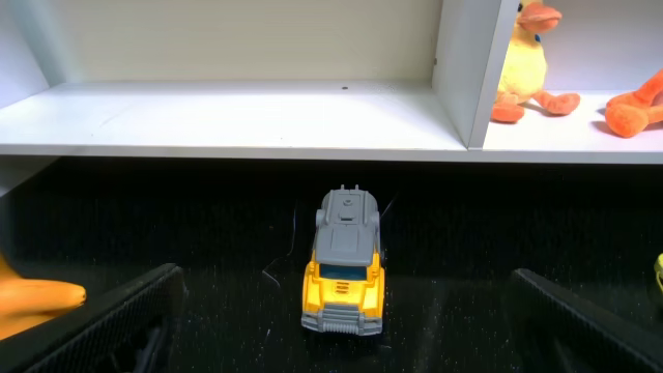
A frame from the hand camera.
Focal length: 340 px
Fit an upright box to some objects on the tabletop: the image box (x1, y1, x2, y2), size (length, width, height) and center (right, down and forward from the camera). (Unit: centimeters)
yellow toy truck: [301, 185, 385, 336], [9.8, 5.5, 7.2], [0.9, 6.3, 26.1] cm

